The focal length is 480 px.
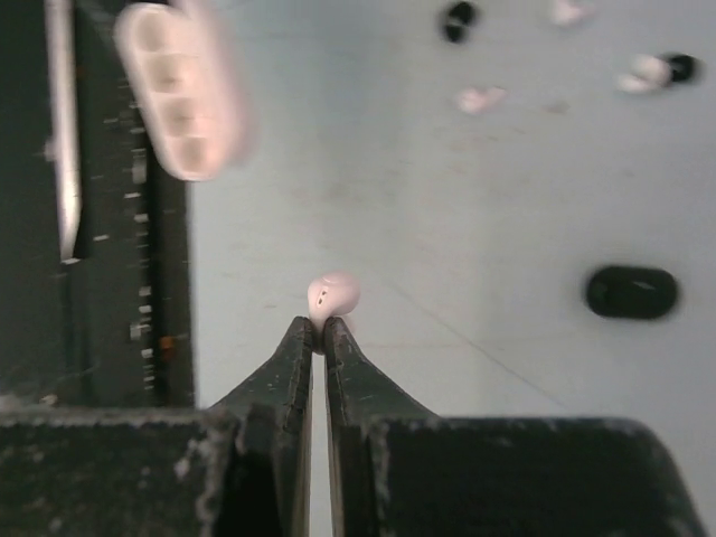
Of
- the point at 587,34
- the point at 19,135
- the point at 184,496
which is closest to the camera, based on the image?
the point at 184,496

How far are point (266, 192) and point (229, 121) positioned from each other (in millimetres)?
177

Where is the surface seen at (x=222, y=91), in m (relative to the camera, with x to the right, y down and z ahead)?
(-0.049, -0.063, 0.168)

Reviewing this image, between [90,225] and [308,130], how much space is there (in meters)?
0.173

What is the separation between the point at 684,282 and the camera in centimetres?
37.9

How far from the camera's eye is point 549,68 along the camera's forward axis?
1.162 ft

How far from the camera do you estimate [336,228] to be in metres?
0.354

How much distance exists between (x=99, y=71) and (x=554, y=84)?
12.81 inches

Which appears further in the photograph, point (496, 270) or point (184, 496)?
point (496, 270)

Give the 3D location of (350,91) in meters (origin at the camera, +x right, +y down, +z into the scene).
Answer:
(-0.006, -0.127, 0.344)

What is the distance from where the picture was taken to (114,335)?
0.344 m

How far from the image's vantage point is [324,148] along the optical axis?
347 millimetres

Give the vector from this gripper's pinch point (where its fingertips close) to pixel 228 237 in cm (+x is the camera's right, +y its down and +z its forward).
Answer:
(-8.3, -4.1, 19.9)

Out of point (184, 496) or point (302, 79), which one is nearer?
point (184, 496)

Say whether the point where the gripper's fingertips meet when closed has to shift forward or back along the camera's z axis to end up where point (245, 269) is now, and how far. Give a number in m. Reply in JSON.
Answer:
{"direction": "forward", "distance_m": 0.202}

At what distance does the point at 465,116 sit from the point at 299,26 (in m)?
0.135

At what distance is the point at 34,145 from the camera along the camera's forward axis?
32.5cm

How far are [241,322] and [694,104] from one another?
0.367m

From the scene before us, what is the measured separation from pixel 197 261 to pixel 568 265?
275 mm

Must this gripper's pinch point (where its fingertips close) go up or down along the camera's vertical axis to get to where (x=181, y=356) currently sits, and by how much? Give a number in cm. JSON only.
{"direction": "down", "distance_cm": 5.0}

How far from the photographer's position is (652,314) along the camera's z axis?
0.356m

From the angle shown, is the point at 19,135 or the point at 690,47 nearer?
the point at 19,135

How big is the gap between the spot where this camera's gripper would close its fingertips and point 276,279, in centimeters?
21.1

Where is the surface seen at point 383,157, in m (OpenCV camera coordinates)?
(0.017, -0.080, 0.351)

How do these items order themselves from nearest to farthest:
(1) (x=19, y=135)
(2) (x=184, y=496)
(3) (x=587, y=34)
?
(2) (x=184, y=496), (1) (x=19, y=135), (3) (x=587, y=34)

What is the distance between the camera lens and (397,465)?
0.033m

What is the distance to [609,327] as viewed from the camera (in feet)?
1.239
